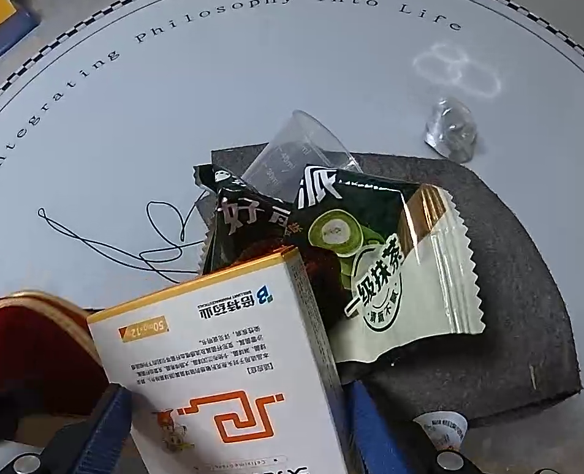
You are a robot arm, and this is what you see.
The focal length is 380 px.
am i right that the surface at (19, 49) is further from camera than the surface at (263, 387)
Answer yes or no.
Answer: Yes
How far away from the viewer does the medicine box at (240, 406) sit, in cm?
Answer: ~9.5 cm
Is the gap between the camera and the surface at (92, 247) smaller than 11 cm? Answer yes or no.
Answer: No
